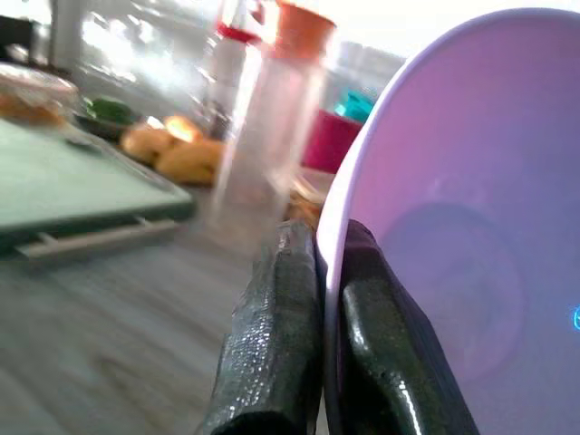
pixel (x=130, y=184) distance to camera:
41.7 cm
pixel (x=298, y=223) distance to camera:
8.2 cm
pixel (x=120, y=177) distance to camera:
42.9 cm
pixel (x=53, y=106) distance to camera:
50.7 cm
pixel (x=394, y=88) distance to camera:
7.3 cm
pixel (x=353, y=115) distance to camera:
64.4 cm
